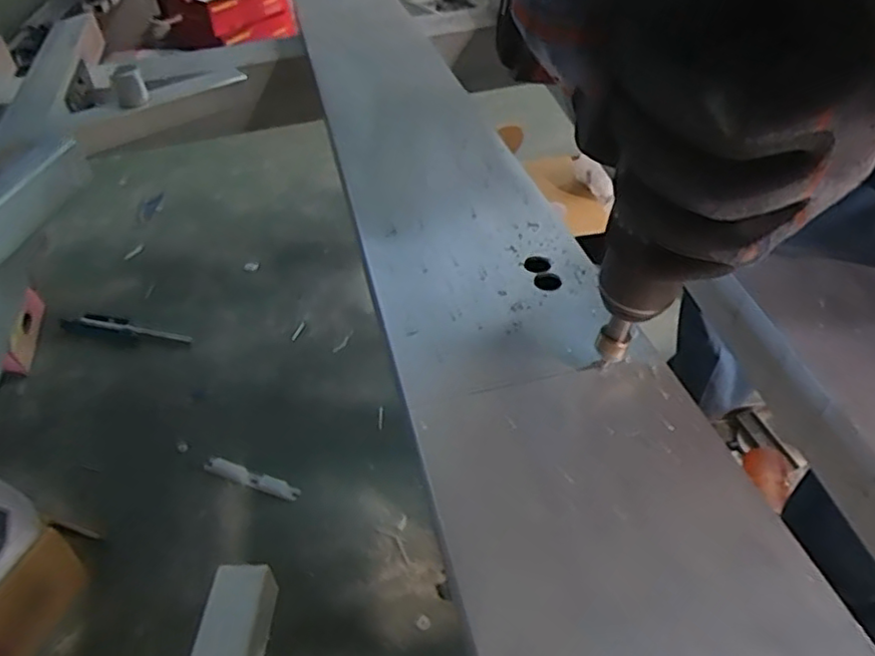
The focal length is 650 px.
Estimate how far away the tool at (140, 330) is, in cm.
135.2
